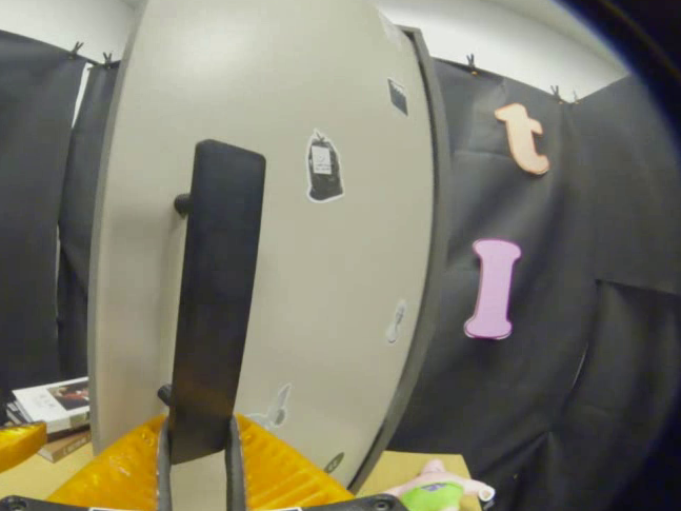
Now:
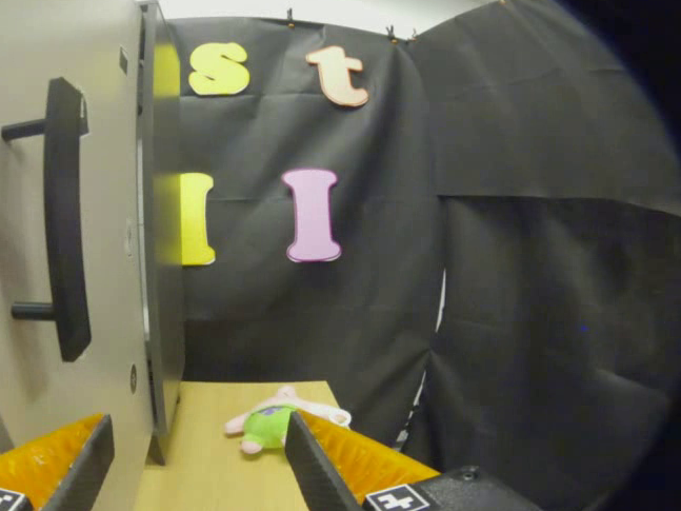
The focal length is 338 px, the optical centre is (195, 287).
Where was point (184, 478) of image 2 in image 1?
out of view
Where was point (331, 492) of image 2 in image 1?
on the gripper
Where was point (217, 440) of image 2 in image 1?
hidden
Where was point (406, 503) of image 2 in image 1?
on the gripper
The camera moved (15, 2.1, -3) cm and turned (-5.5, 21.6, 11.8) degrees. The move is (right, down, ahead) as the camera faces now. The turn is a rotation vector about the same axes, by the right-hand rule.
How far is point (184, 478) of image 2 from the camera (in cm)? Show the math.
Match in image 1: out of view, so can't triangulate
Depth by eye ~ 53.2 cm
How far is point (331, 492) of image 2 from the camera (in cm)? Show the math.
Match in image 1: it moves with the camera, so can't triangulate
Depth by eye ~ 8.3 cm
